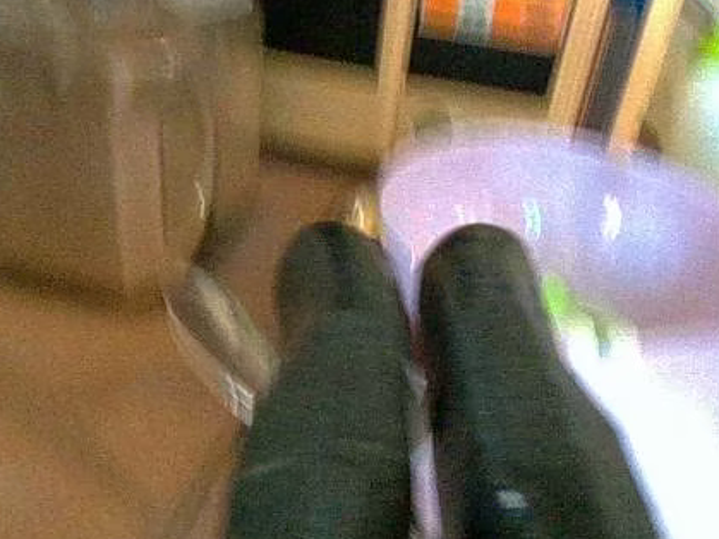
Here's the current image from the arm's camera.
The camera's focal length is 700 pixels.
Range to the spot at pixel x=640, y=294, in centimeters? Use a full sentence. The range from the camera to the spot at pixel x=640, y=294 is 25.9 cm.
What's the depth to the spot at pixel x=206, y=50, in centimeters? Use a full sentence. The depth of the spot at pixel x=206, y=50 is 24.1 cm.
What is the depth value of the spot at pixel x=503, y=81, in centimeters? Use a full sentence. The distance from the camera to the spot at pixel x=503, y=81 is 32.9 cm.
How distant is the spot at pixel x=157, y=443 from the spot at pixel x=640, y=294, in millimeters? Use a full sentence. Measured in 3D, the distance from the spot at pixel x=640, y=294 to the spot at pixel x=157, y=443 is 181 mm.
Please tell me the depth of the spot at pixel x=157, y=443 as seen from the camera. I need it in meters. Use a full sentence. The distance between the lens and the spot at pixel x=157, y=443 is 0.227 m.
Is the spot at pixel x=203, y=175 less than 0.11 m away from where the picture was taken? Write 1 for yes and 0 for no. 0
